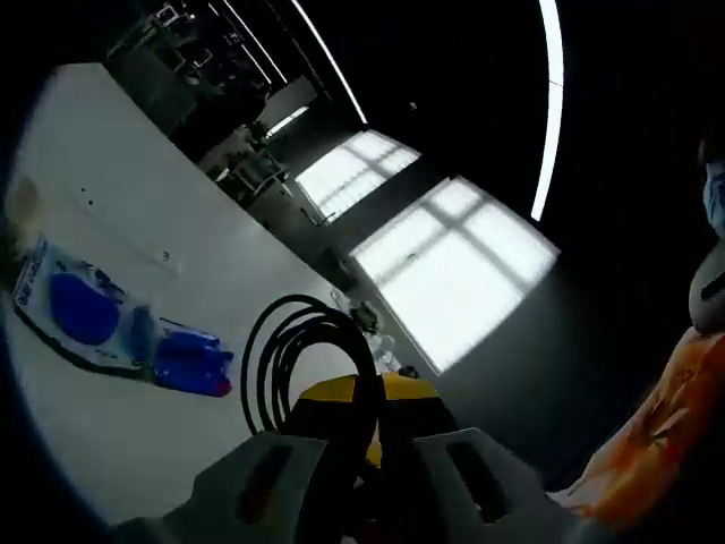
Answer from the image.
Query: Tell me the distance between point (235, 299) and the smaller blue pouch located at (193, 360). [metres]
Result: 0.24 m
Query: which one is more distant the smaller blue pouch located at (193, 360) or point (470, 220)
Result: point (470, 220)
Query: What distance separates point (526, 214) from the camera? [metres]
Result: 2.23 m
